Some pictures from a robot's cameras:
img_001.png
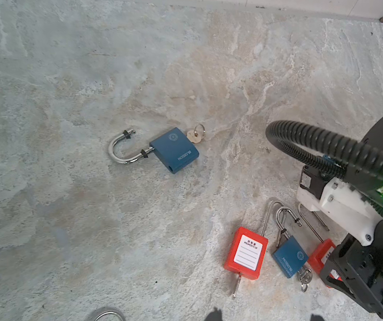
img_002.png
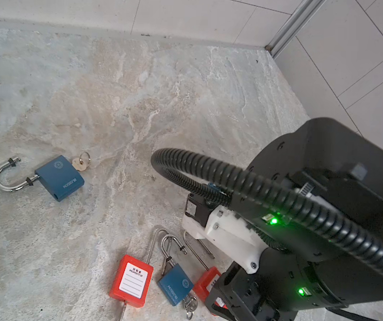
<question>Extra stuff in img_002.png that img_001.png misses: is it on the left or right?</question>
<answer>right</answer>
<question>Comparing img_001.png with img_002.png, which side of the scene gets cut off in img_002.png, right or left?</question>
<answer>left</answer>
